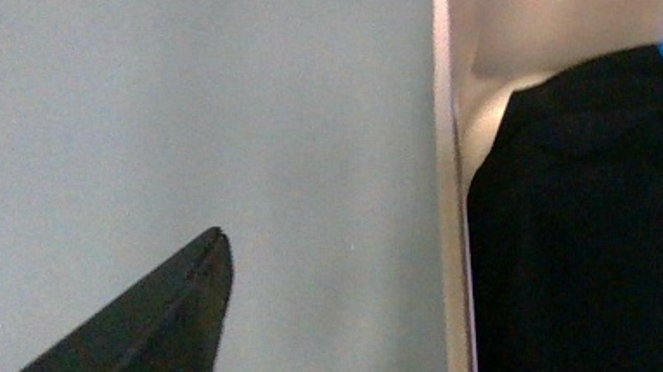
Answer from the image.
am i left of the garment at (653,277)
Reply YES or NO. YES
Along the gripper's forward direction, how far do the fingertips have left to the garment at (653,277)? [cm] The along-axis distance from the fingertips to the garment at (653,277) works out to 14.7 cm.
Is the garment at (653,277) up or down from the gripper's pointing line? To aim directly at the garment at (653,277), the end effector must shift, in its own frame, down.
